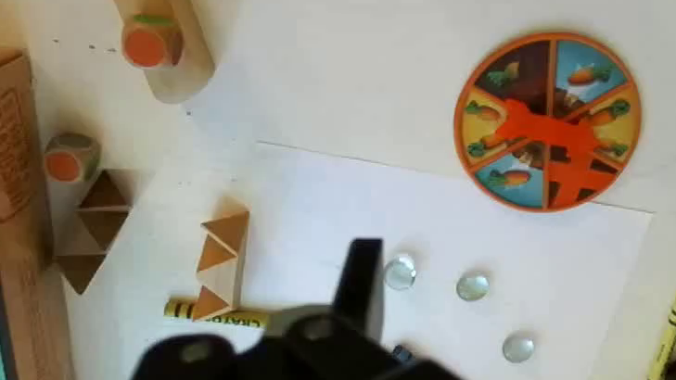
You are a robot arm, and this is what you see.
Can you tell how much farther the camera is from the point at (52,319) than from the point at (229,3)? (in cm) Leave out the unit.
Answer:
6.4
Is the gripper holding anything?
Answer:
Nothing can be seen held in the gripper, though its dark parts hide some of the view.
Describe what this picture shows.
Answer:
Seen from above, a white surface holds a round disc with carrot pictures, three clear glass pebbles, brown-and-tan triangle-patterned blocks, wooden pieces with orange spots and yellow crayons, with a dark gripper at the bottom.
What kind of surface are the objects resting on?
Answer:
They are on a flat, white surface, partly covered by a sheet of white paper.
